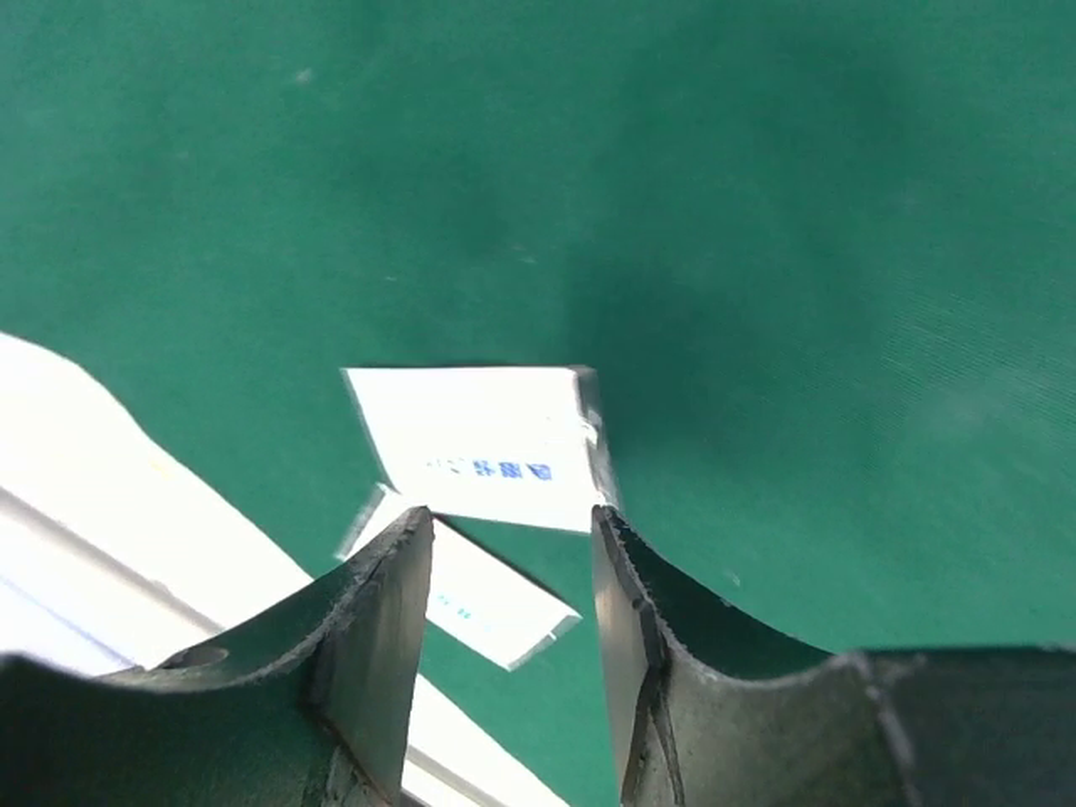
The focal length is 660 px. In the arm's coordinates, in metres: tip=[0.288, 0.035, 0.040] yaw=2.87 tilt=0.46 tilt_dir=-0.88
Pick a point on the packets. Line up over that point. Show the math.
Packets: at (479, 441)
Spot straight below the gripper: (551, 456)
Offset right in the image ≈ -0.020 m
Offset up in the image ≈ -0.002 m
Image right, in the arm's axes = (cos(yaw), sin(yaw)) = (cos(2.87), sin(2.87)) = (-0.963, 0.268)
Image up, in the arm's axes = (-sin(yaw), cos(yaw)) = (-0.268, -0.963)
Move = offset right · image right + offset up · image up = -0.020 · (-0.963, 0.268) + (-0.002) · (-0.268, -0.963) = (0.020, -0.003) m
Goal = tip + move = (0.288, 0.035) + (0.020, -0.003) = (0.308, 0.032) m
Length of the move = √(0.020² + (-0.003)²) = 0.02022 m
Lined up already (within 0.02 m)? 0.02022 ≥ 0.02, so no
